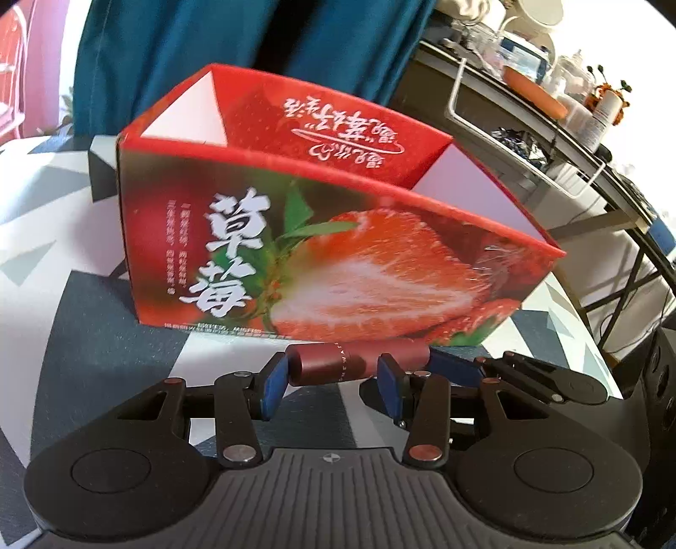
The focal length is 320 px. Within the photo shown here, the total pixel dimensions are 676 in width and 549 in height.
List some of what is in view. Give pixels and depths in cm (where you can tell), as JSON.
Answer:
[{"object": "open red strawberry-print cardboard box", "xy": [338, 236], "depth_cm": 15.8}, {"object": "wire basket", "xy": [534, 93]}, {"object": "table", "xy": [64, 338], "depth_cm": 15.1}, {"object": "dark red cylinder", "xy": [333, 367], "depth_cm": 15.4}]

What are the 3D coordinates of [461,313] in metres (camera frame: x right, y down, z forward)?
(0.101, 0.022, 0.234)

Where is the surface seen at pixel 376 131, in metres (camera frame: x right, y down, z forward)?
(0.050, -0.178, 0.334)

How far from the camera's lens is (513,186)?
101.6 cm

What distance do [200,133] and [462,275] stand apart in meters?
0.224

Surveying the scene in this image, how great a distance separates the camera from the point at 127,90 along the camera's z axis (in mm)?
300

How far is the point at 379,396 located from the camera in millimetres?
213

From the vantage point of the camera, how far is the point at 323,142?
335mm

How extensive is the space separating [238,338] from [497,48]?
0.805 metres

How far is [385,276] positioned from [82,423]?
20.4cm

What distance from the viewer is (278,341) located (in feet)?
0.709

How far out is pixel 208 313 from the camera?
185 millimetres

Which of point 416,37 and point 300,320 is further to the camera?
point 416,37

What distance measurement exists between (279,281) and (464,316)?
151 mm

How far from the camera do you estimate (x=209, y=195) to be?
128 mm

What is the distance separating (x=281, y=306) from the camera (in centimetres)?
19.1

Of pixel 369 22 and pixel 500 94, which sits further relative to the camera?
pixel 500 94

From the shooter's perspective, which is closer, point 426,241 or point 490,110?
point 426,241
